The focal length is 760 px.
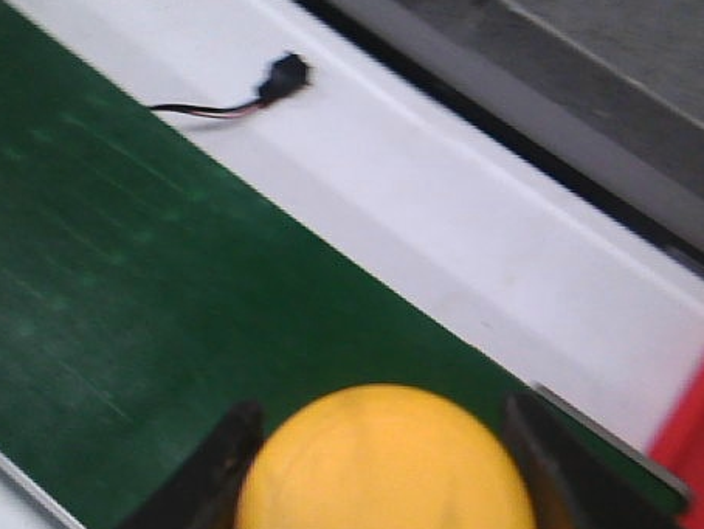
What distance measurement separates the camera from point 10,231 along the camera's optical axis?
0.32 meters

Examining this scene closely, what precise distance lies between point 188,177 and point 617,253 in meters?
0.26

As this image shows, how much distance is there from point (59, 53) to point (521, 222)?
26.8 centimetres

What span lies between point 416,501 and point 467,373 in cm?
23.0

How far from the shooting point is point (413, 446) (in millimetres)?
93

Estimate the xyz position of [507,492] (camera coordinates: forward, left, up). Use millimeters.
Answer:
(93, -19, -28)

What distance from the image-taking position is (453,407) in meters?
0.10

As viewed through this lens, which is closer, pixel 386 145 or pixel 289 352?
pixel 289 352

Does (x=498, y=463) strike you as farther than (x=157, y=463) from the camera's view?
No

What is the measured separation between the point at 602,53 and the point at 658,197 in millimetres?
95

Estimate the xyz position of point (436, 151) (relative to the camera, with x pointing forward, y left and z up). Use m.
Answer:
(0.475, -0.053, 0.071)

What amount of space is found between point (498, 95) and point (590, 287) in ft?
0.43

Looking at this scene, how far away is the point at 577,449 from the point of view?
0.308ft

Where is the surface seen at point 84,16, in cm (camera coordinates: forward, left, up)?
(48.6, 16.8, 15.6)

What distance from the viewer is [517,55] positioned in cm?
42.5

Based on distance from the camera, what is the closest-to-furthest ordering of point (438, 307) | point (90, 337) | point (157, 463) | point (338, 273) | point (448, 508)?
point (448, 508) → point (157, 463) → point (90, 337) → point (338, 273) → point (438, 307)

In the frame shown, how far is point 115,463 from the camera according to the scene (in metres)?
0.28

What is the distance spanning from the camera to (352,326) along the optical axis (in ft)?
1.05

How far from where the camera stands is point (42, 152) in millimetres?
344

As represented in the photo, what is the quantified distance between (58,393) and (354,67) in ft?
0.98

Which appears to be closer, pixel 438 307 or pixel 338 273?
pixel 338 273

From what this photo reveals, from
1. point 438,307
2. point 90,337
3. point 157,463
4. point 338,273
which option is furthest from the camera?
point 438,307

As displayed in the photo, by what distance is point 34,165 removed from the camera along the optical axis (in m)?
0.34
